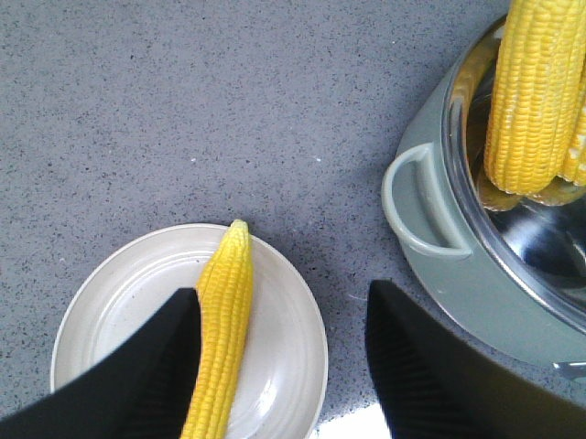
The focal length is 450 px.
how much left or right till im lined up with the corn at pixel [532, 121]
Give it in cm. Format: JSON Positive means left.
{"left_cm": -16.2}
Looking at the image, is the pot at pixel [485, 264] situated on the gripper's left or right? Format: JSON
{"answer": "right"}
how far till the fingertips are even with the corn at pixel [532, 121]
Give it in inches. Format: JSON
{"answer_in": 7.3}
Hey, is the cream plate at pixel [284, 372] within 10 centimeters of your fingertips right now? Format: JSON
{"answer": false}
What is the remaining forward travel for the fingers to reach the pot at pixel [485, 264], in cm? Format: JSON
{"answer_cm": 12.0}
